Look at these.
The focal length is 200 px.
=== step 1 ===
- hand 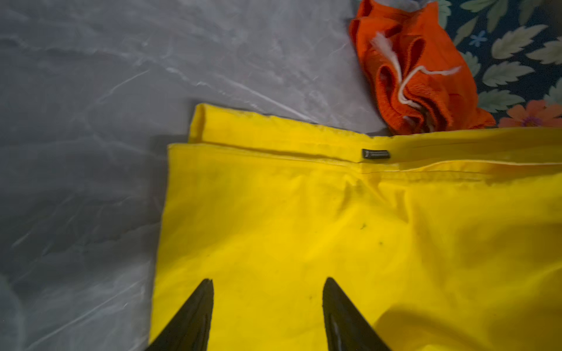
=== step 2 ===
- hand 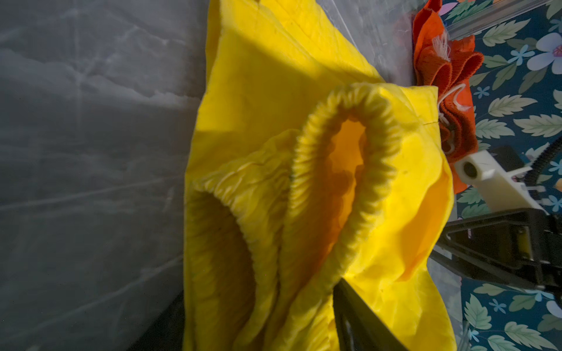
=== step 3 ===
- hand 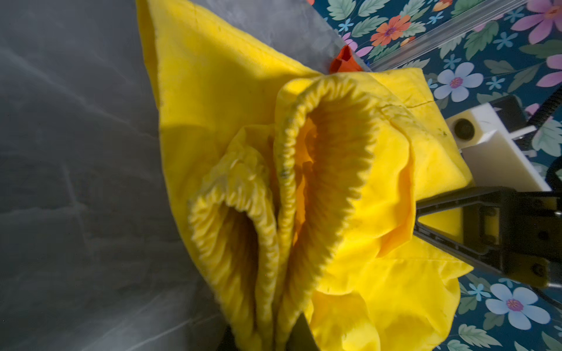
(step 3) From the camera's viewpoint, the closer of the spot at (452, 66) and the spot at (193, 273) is the spot at (193, 273).
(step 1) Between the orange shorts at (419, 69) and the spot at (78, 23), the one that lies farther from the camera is the orange shorts at (419, 69).
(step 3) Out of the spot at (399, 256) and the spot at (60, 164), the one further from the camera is the spot at (399, 256).
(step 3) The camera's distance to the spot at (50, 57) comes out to 10.5 centimeters.
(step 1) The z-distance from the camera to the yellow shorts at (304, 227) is 19.3 centimeters.
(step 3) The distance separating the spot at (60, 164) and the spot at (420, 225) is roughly 24.9 centimeters.
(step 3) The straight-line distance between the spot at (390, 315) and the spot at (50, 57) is 29.5 centimeters.
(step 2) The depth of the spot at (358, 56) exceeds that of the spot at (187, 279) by 10.3 centimeters.
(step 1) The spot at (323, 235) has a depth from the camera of 19.7 centimeters.
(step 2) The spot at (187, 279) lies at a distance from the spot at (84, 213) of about 4.5 centimeters.
